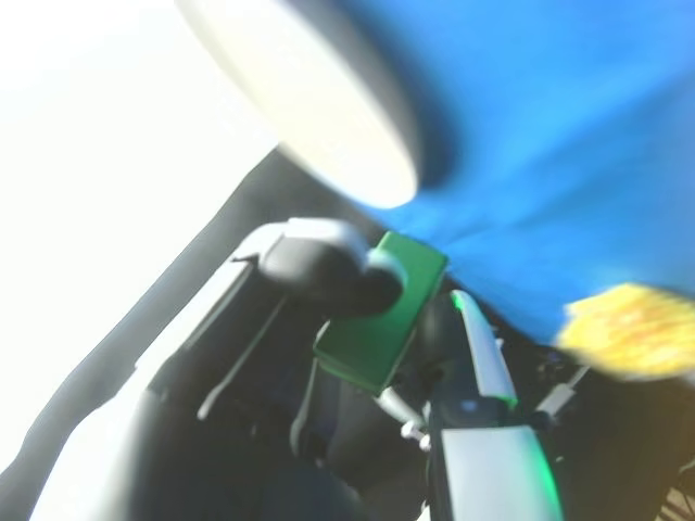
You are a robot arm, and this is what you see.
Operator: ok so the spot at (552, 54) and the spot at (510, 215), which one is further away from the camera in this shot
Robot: The spot at (510, 215), it's more distant.
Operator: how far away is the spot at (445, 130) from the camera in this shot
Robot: I'd say 14.9 centimetres.
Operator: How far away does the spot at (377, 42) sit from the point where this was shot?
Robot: Its depth is about 12.5 centimetres.
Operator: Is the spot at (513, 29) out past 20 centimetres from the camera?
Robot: no
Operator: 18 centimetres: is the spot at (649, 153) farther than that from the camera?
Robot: no
